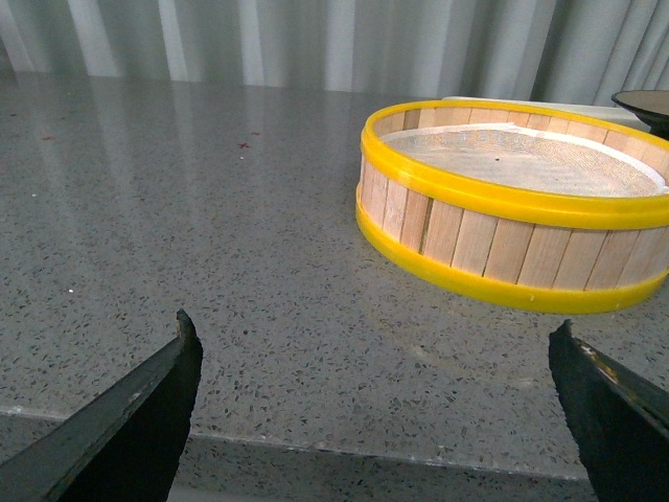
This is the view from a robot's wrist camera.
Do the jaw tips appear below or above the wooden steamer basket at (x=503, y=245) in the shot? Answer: below
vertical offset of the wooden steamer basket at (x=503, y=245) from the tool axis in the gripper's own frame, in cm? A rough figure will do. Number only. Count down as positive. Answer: 3
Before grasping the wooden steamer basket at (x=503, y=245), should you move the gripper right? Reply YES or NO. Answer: YES
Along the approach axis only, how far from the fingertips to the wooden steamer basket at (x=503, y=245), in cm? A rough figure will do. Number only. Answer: 11
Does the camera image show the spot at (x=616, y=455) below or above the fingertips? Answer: below
